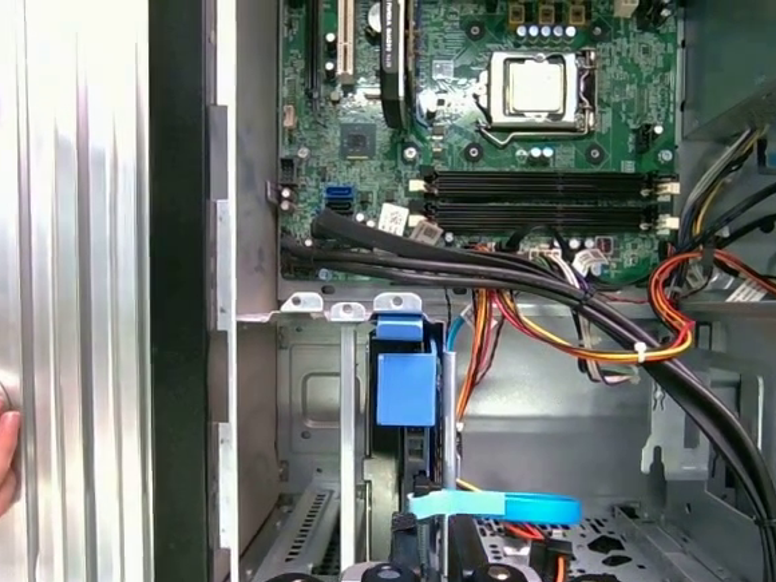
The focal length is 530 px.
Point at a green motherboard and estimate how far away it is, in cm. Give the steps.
Pixel: (339, 141)
Edge pixels: (280, 121), (676, 121)
Apparent span = 676 - 280 = 396 px
True span ≈ 24.7 cm
Depth = focal length · true span / apparent span = 530 · 24.7 / 396 = 33.1 cm
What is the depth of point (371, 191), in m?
0.330
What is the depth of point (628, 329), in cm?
26.1
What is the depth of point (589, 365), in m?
0.288
